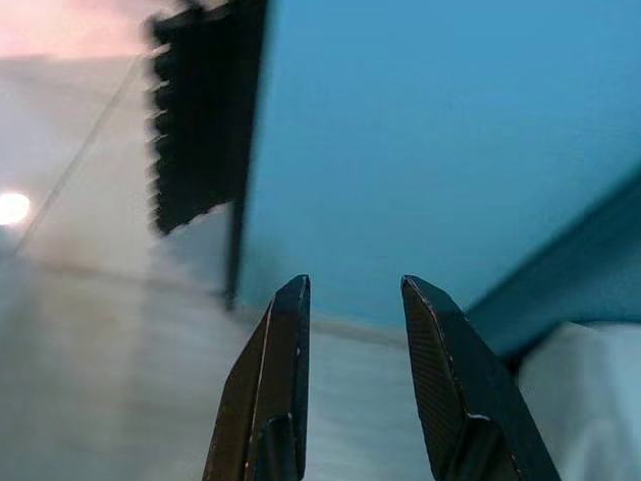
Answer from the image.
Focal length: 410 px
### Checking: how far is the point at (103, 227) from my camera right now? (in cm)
approx. 92.1 centimetres

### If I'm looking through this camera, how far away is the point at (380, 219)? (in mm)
approx. 574 millimetres

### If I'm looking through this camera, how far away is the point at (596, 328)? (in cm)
approx. 53.6 centimetres

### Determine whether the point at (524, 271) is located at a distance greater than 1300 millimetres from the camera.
nope

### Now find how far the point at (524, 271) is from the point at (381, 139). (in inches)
approx. 13.1 inches

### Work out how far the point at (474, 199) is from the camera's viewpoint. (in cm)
approx. 51.3 centimetres

